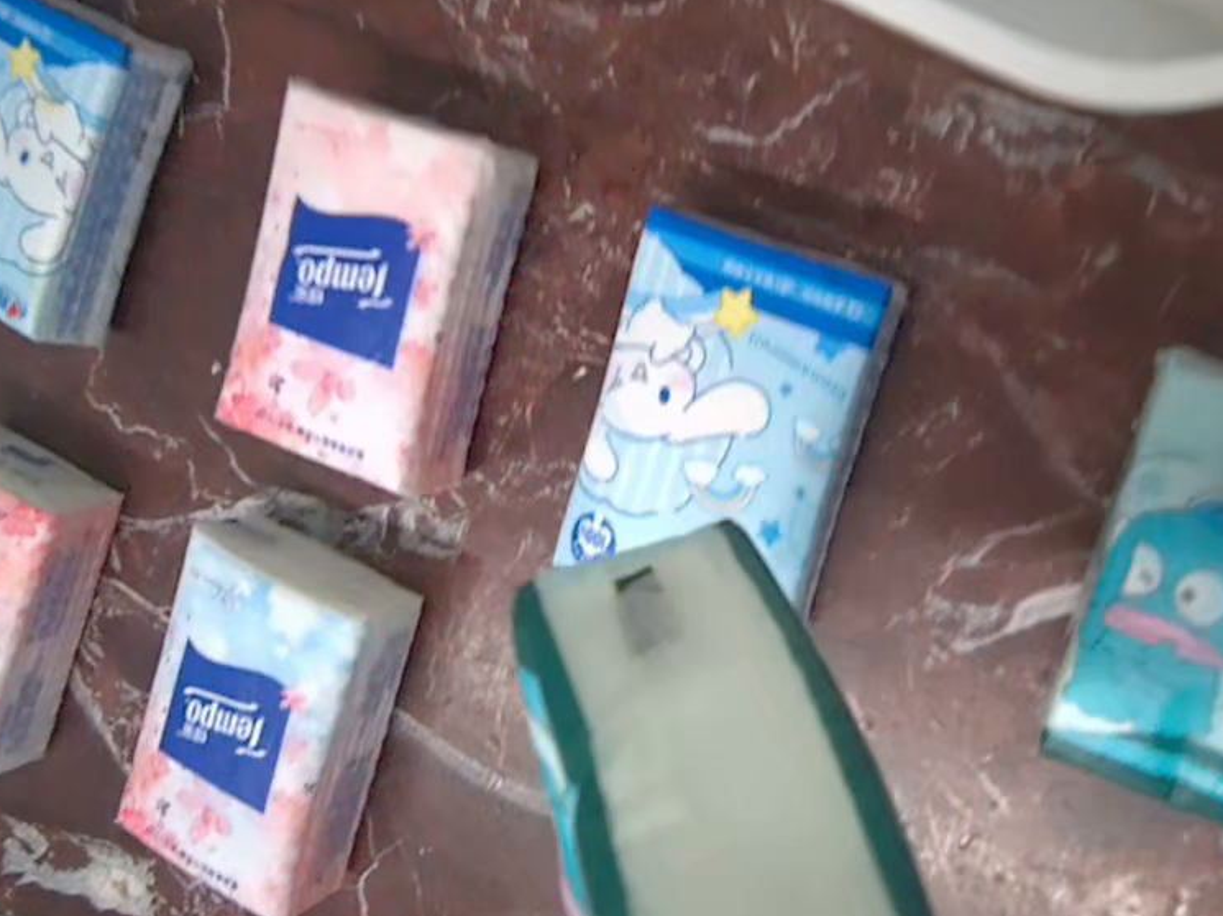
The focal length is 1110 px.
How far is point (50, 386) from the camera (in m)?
0.303
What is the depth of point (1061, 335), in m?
0.229
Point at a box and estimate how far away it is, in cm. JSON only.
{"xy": [751, 342], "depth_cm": 21.8}
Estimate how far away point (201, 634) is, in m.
0.258
